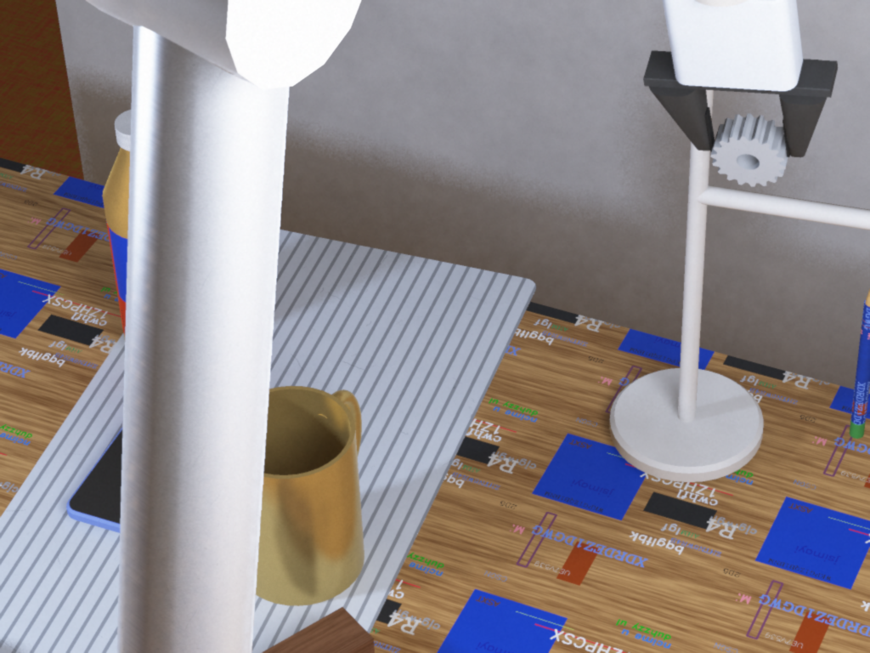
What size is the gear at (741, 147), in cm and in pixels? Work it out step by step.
Physical span: about 3.8 cm
Opposite edges: (714, 140), (787, 159)
Apparent span = sqrt((787 - 714)^2 + (159 - 140)^2) = 75 px
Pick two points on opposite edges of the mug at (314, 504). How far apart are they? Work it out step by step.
Physical span: about 13.5 cm
Opposite edges: (307, 605), (322, 390)
Apparent span = sqrt((322 - 307)^2 + (605 - 390)^2) = 216 px
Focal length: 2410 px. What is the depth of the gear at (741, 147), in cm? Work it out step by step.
Distance from the camera = focal length * physical span / apparent span = 2410 * 3.8 / 75 = 122.1 cm
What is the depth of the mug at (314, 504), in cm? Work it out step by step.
Distance from the camera = focal length * physical span / apparent span = 2410 * 13.5 / 216 = 150.6 cm
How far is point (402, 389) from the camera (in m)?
1.653
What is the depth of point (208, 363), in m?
0.914
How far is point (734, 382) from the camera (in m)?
1.628
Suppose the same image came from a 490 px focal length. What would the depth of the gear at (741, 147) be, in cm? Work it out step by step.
Distance from the camera = focal length * physical span / apparent span = 490 * 3.8 / 75 = 24.8 cm
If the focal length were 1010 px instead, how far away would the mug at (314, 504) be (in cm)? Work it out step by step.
Distance from the camera = focal length * physical span / apparent span = 1010 * 13.5 / 216 = 63.1 cm
